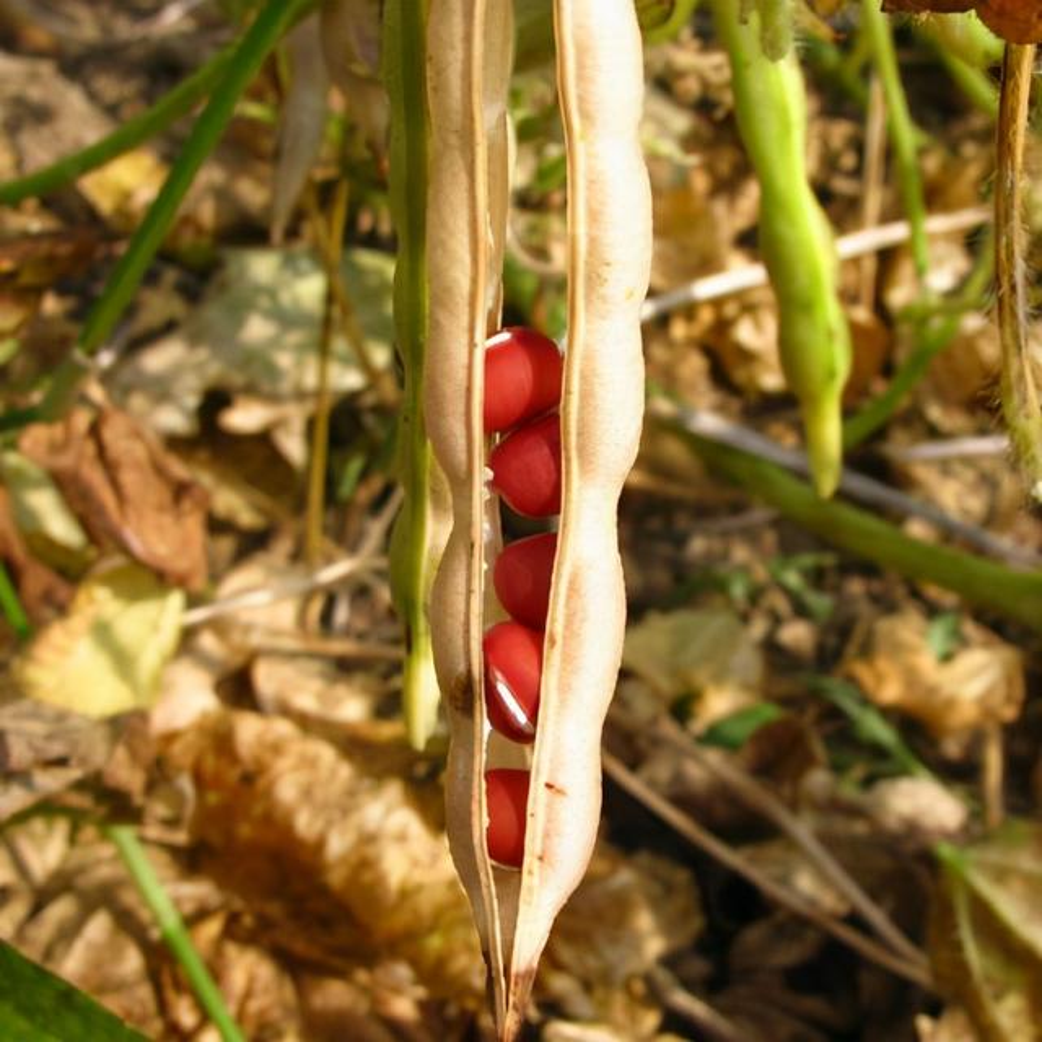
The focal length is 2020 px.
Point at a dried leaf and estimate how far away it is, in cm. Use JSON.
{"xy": [329, 845], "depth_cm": 19.1}
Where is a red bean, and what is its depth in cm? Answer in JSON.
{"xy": [513, 679], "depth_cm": 13.1}
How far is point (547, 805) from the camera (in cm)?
12.7
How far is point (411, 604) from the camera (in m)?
0.143
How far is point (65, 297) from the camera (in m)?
0.231
